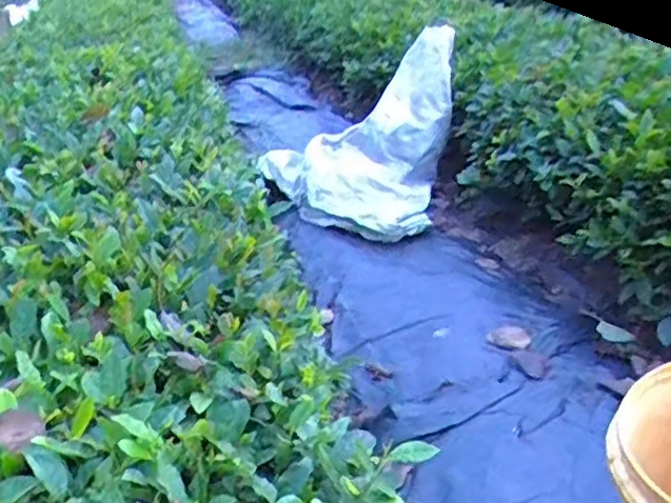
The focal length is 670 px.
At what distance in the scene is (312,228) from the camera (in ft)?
5.27

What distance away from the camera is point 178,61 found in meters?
2.00

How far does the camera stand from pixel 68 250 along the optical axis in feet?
3.12

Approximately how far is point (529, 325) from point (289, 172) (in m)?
0.95

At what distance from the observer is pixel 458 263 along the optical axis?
1453 millimetres

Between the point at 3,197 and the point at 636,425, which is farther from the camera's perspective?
the point at 3,197

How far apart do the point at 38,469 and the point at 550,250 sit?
113.6 cm

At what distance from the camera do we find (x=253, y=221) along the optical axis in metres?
1.17

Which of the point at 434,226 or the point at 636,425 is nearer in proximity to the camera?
the point at 636,425

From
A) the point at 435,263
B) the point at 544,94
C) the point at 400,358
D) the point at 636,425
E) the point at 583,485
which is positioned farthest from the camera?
the point at 544,94

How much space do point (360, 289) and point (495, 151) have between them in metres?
0.52

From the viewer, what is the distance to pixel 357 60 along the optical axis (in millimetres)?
2691

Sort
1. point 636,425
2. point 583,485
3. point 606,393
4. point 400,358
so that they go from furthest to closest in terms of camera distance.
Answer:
point 400,358
point 606,393
point 583,485
point 636,425

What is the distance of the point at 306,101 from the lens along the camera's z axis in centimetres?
268.1

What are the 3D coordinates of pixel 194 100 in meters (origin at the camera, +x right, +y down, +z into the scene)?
(-0.375, -0.402, 1.784)

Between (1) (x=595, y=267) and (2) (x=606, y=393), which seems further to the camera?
(1) (x=595, y=267)

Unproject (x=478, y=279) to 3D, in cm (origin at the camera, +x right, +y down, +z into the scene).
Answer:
(30.1, 5.9, 140.8)

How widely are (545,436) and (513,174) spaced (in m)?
0.70

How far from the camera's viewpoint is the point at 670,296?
108.5cm

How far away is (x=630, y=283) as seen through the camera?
114.9 cm

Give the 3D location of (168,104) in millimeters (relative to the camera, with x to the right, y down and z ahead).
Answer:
(-417, -365, 1669)

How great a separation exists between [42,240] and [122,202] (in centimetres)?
17.0

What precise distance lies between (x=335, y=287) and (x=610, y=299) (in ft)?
1.77
